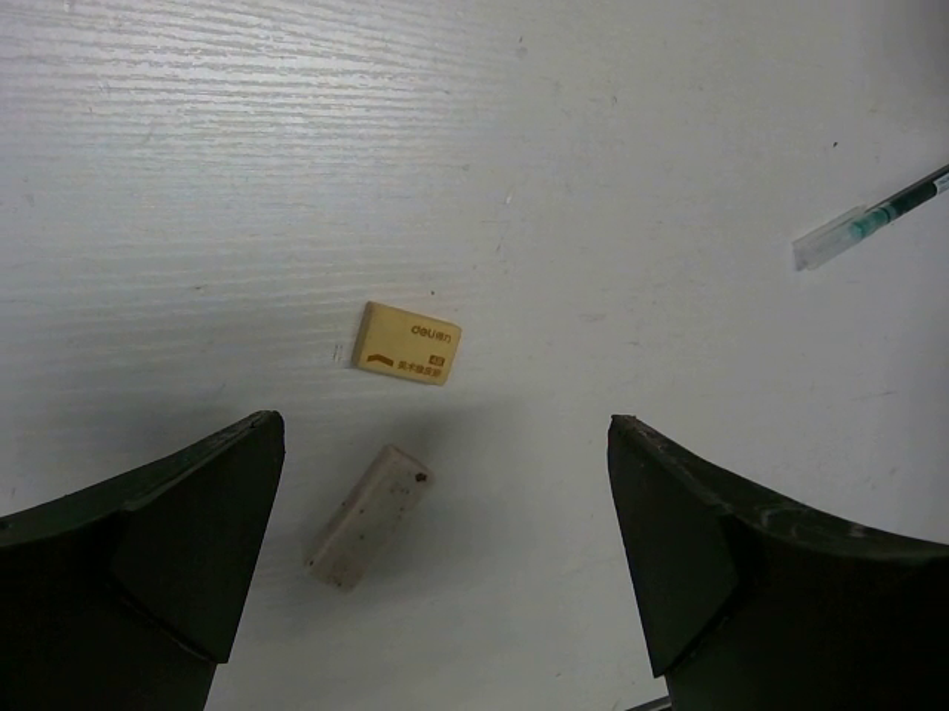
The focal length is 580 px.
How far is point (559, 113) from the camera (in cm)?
21.0
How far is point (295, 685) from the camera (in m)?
0.225
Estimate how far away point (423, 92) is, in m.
0.191
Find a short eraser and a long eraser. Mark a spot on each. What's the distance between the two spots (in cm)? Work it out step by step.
Short eraser: pixel (404, 344), depth ≈ 19.8 cm
Long eraser: pixel (393, 485), depth ≈ 20.9 cm
Offset in the image plane ≈ 5.0 cm
Depth offset = 20.9 − 19.8 = 1.1 cm
Distance = √(offset in the image plane² + depth offset²) = √(5.0² + 1.1²) = 5.1 cm
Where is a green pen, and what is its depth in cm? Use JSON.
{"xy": [851, 228], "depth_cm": 27.3}
